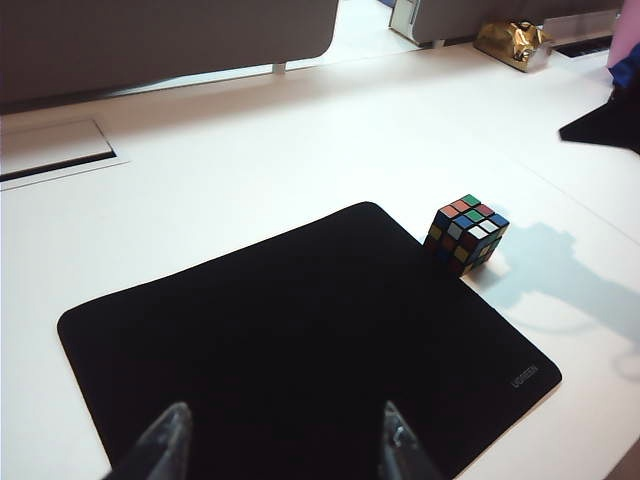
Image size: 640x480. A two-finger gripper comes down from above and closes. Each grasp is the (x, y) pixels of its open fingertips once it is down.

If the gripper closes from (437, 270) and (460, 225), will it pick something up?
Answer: No

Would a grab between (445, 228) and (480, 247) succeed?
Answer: No

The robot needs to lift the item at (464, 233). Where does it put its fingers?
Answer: [[430, 219], [497, 257]]

